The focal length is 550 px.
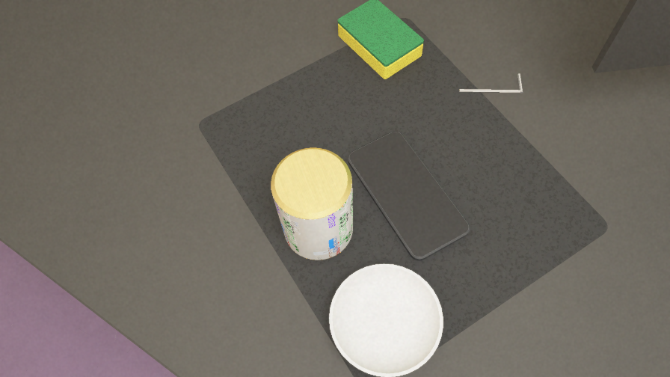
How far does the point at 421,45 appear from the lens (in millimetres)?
676

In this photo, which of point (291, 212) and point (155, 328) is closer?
point (291, 212)

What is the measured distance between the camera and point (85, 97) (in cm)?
68.6

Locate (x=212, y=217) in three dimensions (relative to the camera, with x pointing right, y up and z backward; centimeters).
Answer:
(-13.5, -3.2, -60.1)

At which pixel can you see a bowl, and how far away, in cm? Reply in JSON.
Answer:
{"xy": [386, 320], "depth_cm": 53.7}

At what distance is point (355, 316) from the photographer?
539mm

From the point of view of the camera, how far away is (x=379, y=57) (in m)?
0.660

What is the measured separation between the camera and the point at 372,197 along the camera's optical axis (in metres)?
0.599

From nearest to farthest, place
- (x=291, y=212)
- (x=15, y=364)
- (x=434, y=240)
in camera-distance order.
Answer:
1. (x=291, y=212)
2. (x=434, y=240)
3. (x=15, y=364)

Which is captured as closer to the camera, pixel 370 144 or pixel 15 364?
pixel 370 144

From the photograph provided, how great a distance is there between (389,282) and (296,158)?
0.159 meters

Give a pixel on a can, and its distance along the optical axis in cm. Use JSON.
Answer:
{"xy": [314, 202], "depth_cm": 48.2}

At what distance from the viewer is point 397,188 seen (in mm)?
600

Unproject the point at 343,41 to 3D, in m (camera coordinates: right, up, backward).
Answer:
(0.011, 0.192, -0.714)

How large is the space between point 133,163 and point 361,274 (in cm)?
30.2

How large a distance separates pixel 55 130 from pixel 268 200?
0.285 metres

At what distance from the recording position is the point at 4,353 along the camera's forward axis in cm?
125.8

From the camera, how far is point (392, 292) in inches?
21.60

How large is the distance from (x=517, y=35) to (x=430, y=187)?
0.261m

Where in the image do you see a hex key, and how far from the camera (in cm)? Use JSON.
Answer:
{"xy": [497, 90], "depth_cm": 66.4}

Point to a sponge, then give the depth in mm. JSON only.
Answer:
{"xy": [380, 37], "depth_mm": 675}
